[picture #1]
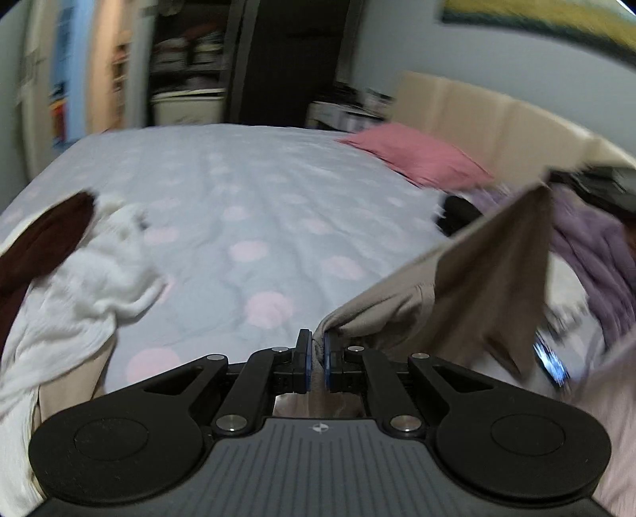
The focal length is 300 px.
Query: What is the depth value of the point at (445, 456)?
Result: Close to 46 mm.
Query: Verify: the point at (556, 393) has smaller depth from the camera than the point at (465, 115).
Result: Yes
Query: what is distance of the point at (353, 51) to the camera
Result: 2209 mm, roughly.
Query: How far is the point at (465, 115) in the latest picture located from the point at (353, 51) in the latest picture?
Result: The distance is about 1555 mm.
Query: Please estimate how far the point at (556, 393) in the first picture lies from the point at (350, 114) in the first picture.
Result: 1947 mm
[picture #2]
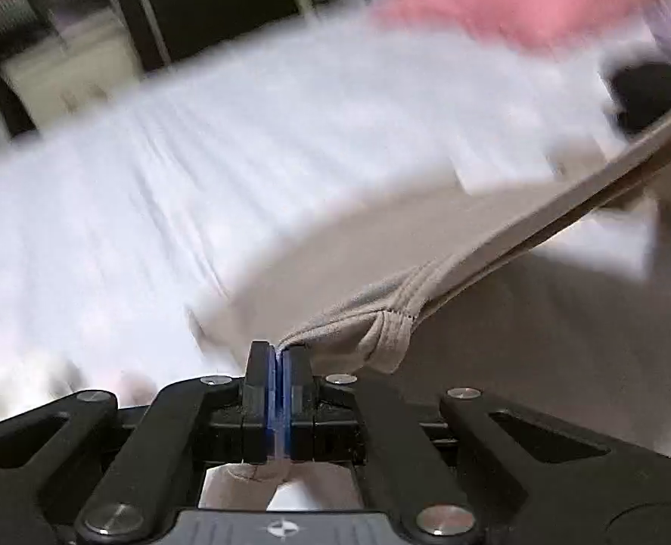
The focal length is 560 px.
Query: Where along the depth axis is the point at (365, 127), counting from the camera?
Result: Its depth is about 890 mm.
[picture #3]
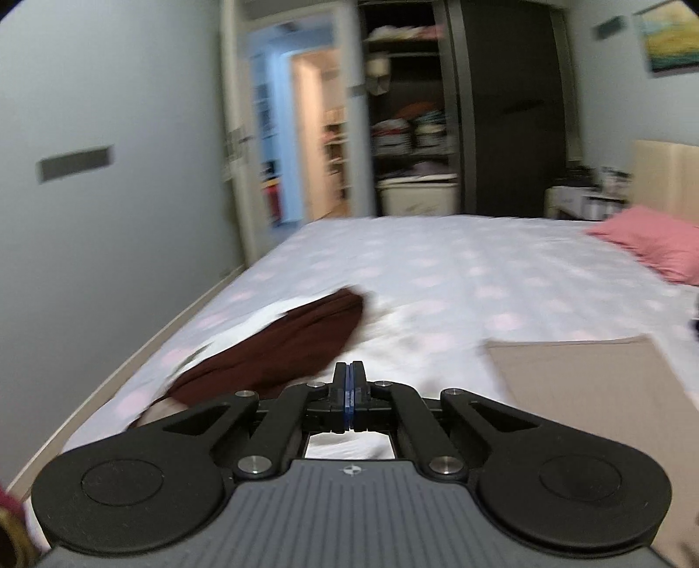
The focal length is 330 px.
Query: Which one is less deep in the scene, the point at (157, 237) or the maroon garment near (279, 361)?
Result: It looks like the maroon garment near (279, 361) is nearer.
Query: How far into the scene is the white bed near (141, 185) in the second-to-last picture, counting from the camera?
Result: Approximately 927 mm.
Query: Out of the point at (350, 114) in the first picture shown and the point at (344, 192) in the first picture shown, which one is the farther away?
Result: The point at (350, 114) in the first picture shown lies farther out.
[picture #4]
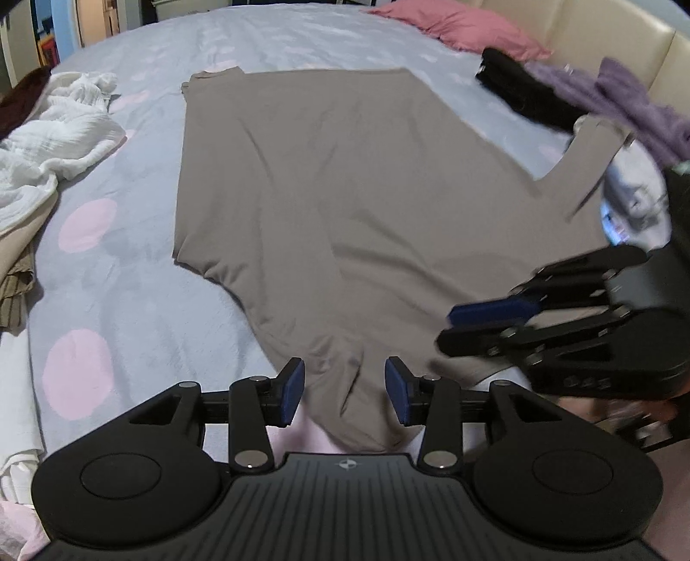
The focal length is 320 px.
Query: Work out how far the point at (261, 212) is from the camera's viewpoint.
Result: 257 mm.
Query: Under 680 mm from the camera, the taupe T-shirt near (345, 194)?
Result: Yes
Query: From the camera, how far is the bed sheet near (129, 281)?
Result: The camera is 210 mm from the bed sheet near (129, 281).
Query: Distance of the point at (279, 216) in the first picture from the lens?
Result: Around 661 mm.
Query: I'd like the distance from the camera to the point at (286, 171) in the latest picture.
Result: Depth: 290 mm.
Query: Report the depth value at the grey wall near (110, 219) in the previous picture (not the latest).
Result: Approximately 1142 mm.
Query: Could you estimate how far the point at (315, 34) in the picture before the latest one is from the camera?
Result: 2735 mm from the camera.
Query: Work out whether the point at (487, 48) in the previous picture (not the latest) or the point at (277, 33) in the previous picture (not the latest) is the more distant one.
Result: That would be the point at (277, 33) in the previous picture (not the latest).
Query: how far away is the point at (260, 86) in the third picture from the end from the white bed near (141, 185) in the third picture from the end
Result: It's about 401 mm.
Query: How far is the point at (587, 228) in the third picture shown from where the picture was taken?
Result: 1307 mm from the camera.
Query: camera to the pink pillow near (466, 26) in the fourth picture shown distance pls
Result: 778 mm, roughly.
